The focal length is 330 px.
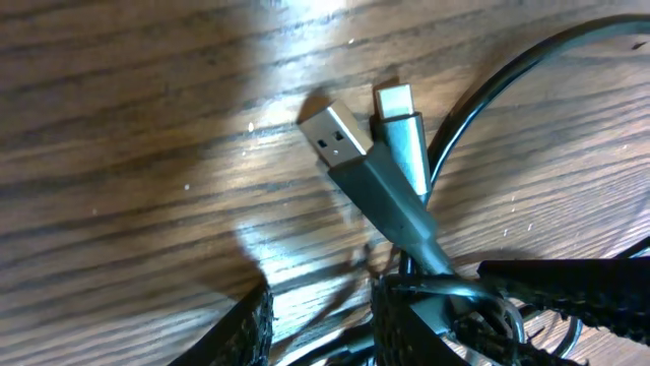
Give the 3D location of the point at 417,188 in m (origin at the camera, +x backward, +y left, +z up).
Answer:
(-0.087, -0.024, -0.001)

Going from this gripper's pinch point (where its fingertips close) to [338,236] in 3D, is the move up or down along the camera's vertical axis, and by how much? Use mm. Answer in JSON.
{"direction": "up", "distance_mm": 18}

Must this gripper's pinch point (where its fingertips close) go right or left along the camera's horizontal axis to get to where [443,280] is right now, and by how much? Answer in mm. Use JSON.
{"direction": "right", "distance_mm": 33}

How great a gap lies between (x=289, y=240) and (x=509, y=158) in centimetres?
7.6

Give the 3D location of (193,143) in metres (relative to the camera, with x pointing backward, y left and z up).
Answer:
(-0.070, 0.028, 0.009)

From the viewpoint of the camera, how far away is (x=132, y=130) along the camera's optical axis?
0.213 ft

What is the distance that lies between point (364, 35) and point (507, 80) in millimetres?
45

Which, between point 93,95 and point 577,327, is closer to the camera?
point 93,95

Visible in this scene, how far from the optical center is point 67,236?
0.227 ft

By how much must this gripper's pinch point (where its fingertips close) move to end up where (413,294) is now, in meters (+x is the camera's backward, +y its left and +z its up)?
(0.000, -0.026, 0.002)

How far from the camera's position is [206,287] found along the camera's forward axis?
8.8 cm

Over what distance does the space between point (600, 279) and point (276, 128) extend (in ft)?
0.263

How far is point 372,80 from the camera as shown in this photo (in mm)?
79

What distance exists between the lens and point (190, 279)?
0.278 feet

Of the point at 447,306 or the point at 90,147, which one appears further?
the point at 447,306

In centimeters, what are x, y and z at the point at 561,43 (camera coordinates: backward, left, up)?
(-9.2, -6.6, 3.9)

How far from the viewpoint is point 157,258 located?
0.079 m

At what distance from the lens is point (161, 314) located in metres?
0.086

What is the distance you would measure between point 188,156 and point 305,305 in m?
0.060

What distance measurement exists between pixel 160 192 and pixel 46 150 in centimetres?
2.1

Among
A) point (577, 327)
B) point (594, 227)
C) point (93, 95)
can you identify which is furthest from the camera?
point (577, 327)

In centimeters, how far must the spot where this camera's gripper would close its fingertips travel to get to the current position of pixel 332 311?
1.7

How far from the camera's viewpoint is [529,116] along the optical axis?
0.103 meters

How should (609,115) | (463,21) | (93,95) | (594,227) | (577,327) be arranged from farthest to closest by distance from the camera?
(577,327) → (594,227) → (609,115) → (463,21) → (93,95)

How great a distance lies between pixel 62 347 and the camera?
0.263 feet

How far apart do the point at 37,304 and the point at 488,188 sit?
0.128 meters

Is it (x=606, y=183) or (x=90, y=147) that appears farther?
(x=606, y=183)
